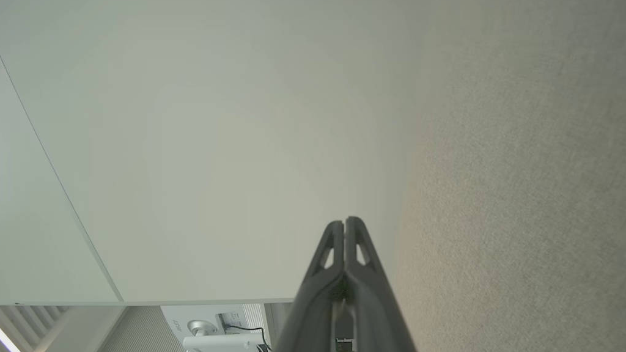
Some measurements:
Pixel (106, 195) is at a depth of 91.0 centimetres.
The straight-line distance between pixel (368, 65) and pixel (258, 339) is 114.8 centimetres.
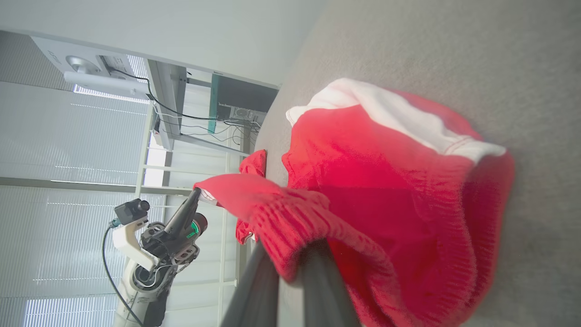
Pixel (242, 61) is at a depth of 78.3 centimetres.
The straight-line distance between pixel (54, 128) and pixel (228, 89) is 144.1 centimetres.
